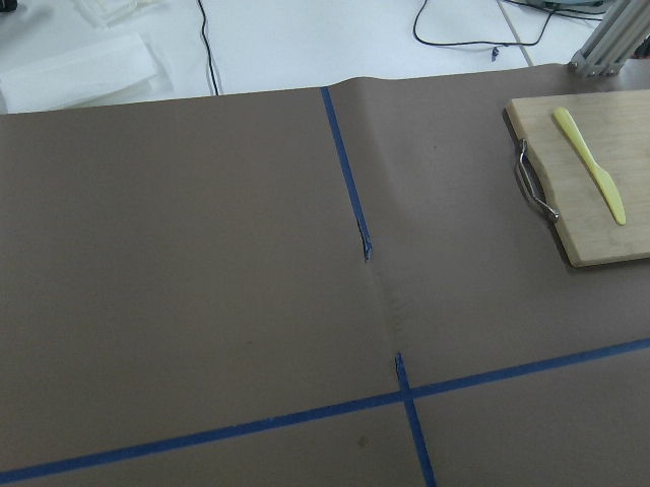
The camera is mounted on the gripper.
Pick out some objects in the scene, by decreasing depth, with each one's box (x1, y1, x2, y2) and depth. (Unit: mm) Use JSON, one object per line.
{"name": "wooden cutting board", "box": [507, 90, 650, 267], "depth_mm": 618}
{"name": "yellow plastic knife", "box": [552, 108, 626, 225], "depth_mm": 571}

